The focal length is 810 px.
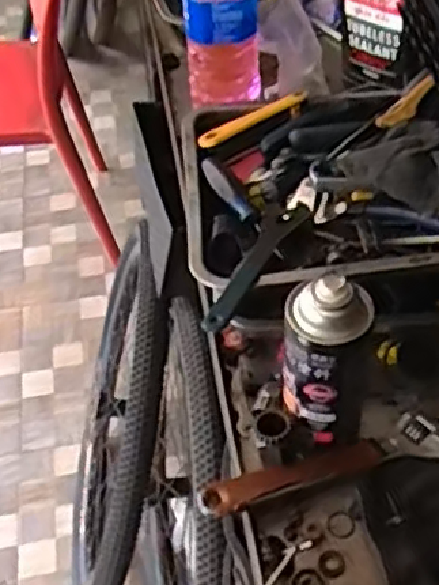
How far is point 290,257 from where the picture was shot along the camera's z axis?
0.71 metres

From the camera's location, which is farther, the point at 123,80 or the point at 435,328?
the point at 123,80

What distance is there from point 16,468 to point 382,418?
114.8cm

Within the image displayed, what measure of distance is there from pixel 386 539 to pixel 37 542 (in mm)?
1105

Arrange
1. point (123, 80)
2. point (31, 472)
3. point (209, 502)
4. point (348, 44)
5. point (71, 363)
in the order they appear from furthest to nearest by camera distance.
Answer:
point (123, 80), point (71, 363), point (31, 472), point (348, 44), point (209, 502)

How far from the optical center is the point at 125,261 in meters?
1.52

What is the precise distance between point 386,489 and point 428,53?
0.34 meters

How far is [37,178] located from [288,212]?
65.44 inches

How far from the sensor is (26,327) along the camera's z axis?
193.9cm

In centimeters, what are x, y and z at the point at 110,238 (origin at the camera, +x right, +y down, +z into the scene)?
(-29.5, -14.8, 221.8)

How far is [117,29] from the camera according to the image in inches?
103.81

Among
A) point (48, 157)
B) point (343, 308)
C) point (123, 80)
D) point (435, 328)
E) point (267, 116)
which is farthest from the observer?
point (123, 80)

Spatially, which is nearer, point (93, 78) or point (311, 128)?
point (311, 128)

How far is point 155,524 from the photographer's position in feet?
4.63

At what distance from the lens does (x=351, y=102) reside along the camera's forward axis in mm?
859

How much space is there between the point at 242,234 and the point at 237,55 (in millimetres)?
268

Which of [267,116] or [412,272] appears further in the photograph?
[267,116]

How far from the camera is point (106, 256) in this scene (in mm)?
2119

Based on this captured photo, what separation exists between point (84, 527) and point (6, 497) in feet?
0.69

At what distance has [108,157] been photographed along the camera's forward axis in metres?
2.45

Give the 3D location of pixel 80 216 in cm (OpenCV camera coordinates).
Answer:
(-38.0, -20.8, 223.6)

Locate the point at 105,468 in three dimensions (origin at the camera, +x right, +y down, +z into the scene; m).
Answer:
(-0.216, 0.334, 1.568)

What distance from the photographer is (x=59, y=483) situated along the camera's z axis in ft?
5.41
